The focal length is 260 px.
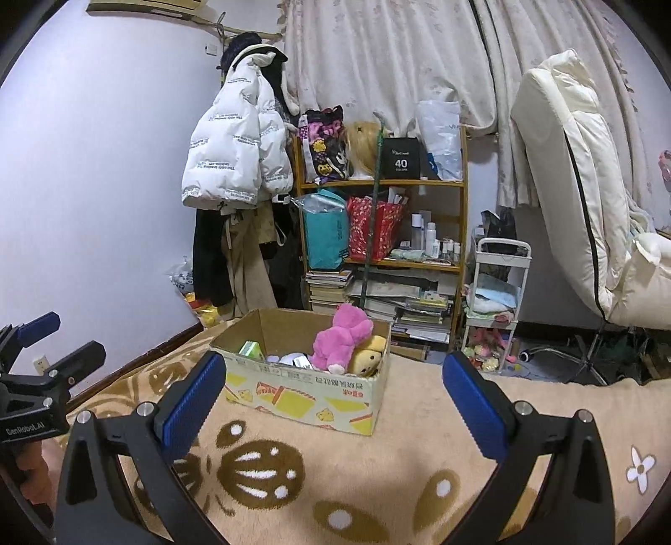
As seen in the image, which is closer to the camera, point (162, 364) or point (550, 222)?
point (162, 364)

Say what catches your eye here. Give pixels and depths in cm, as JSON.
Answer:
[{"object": "yellow plush toy", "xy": [369, 356], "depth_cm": 37.3}, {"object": "wooden shelf", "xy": [382, 182], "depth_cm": 92.2}, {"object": "pink plush toy", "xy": [342, 338], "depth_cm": 34.2}, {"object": "small white cart", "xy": [497, 294], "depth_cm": 80.6}, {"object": "green packet", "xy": [252, 349], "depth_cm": 40.5}, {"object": "cardboard box", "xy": [302, 392], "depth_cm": 30.5}]

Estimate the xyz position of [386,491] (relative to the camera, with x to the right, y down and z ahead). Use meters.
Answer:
(0.062, 0.250, 0.223)

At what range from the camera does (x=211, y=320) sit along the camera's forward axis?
3.826 feet

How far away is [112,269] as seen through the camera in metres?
0.85

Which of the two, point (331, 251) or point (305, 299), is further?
point (305, 299)

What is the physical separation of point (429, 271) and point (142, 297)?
1.33 m

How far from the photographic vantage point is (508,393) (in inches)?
13.43

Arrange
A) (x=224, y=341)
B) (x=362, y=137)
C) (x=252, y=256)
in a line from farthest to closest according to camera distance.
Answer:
1. (x=252, y=256)
2. (x=362, y=137)
3. (x=224, y=341)

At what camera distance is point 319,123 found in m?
0.90

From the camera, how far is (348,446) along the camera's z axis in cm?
29.2

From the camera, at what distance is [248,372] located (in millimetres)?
324

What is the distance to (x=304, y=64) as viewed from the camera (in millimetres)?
1018

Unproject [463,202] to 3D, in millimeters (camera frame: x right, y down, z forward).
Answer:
(457, -269, 812)

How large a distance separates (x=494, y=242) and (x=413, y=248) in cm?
39.5

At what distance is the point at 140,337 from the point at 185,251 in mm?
511

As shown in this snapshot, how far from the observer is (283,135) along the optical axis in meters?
0.92

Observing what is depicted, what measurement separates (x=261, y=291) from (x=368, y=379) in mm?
997
